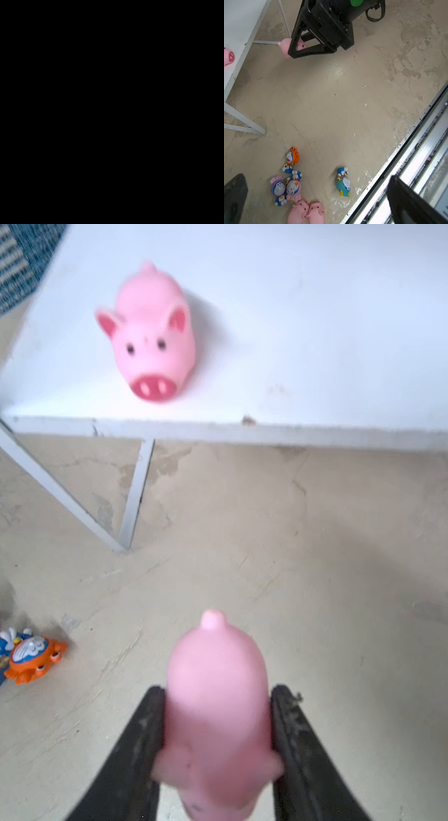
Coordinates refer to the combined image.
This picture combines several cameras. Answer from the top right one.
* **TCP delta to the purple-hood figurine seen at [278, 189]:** 7.7 centimetres to the left, then 18.4 centimetres down, then 12.1 centimetres forward
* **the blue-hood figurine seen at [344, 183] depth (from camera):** 27.6 centimetres
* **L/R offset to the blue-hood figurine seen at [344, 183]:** 5.2 centimetres to the right
